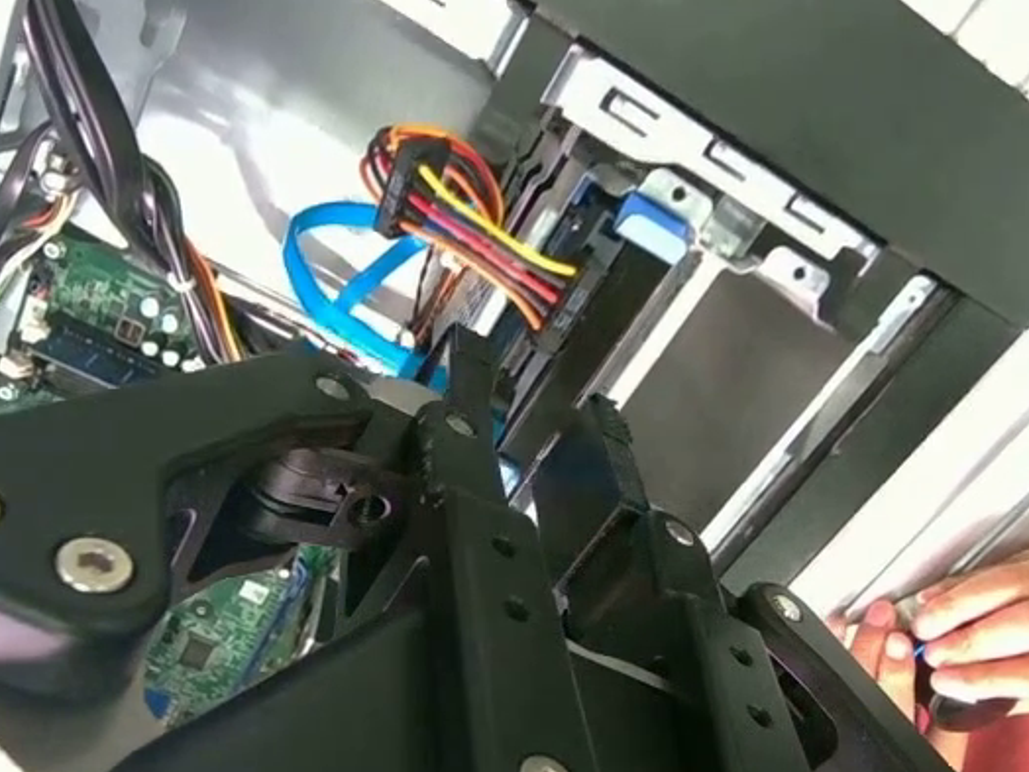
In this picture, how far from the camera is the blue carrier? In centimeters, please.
approximately 17 cm
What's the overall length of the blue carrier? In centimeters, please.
approximately 2 cm
